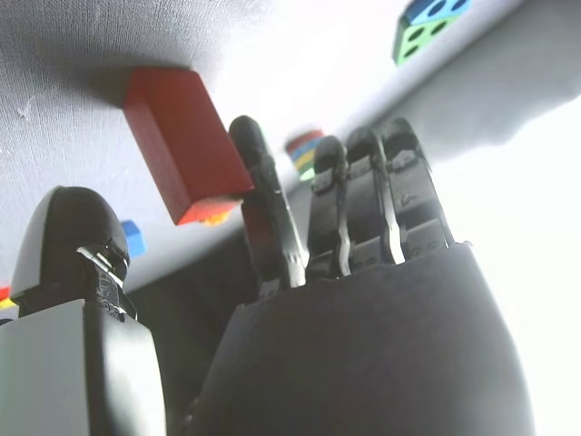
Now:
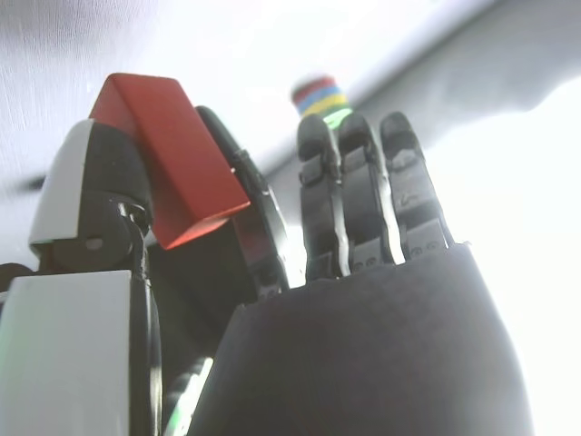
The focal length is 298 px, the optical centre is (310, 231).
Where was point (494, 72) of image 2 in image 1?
[468, 111]
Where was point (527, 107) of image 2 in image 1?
[501, 141]
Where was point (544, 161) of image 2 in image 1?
[521, 189]
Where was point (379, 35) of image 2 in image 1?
[354, 96]
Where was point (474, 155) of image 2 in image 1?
[457, 185]
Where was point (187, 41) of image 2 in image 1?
hidden
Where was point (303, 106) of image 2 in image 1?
[295, 156]
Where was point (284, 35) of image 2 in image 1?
[268, 114]
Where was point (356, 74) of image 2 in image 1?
[341, 122]
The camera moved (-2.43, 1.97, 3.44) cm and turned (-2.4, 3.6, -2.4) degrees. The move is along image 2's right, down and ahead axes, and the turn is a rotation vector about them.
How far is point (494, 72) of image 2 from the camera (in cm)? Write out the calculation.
Match in image 1: (468, 111)
Lens distortion: small
Without the rotation = (468, 111) rotated by (2.4, -3.6, 2.4) degrees = (452, 107)
Shift in x = 452 - 494 = -42 px
Pixels from centre = 452 - 310 = 142 px
Depth = (focal length * move right - pixels from centre * move ahead) / shift = (298 * (-2.43) - 142 * 3.44) / (-42) = (-724.14 - 488.48) / (-42) = -1212.62 / (-42) = 28.9 cm
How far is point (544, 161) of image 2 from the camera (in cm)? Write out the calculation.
Match in image 1: (521, 189)
Lens distortion: small
Without the rotation = (521, 189) rotated by (2.4, -3.6, 2.4) degrees = (497, 186)
Shift in x = 497 - 544 = -47 px
Pixels from centre = 497 - 310 = 187 px
Depth = (focal length * move right - pixels from centre * move ahead) / shift = (298 * (-2.43) - 187 * 3.44) / (-47) = (-724.14 - 643.28) / (-47) = -1367.42 / (-47) = 29.1 cm
